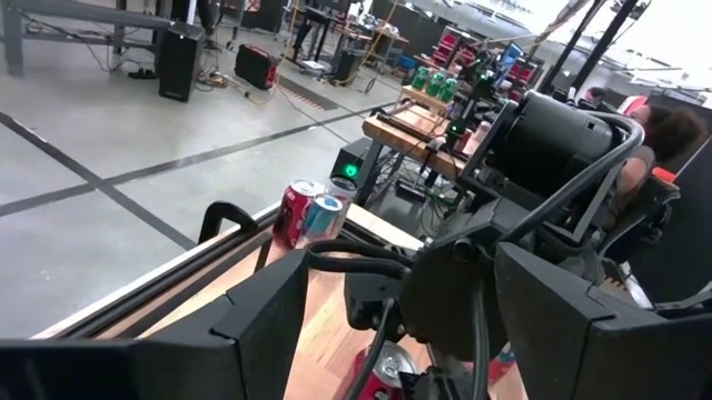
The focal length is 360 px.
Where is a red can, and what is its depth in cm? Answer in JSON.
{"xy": [303, 190], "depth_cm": 64.8}
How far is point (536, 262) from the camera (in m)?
0.088
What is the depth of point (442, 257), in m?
0.185
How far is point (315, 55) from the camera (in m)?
5.803
